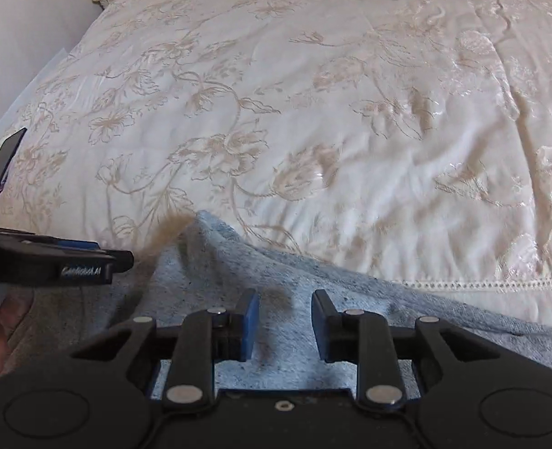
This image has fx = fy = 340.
### Distance, point (208, 31) to point (421, 145) in inches?
Approximately 14.6 in.

### Estimate the distance between the camera and point (153, 67). (Unit: inches)
Approximately 16.6 in.

### Is point (91, 358) set back farther from the camera than point (276, 209)? (yes/no)
No.

### closer one? point (421, 145) / point (208, 31)
Point (421, 145).

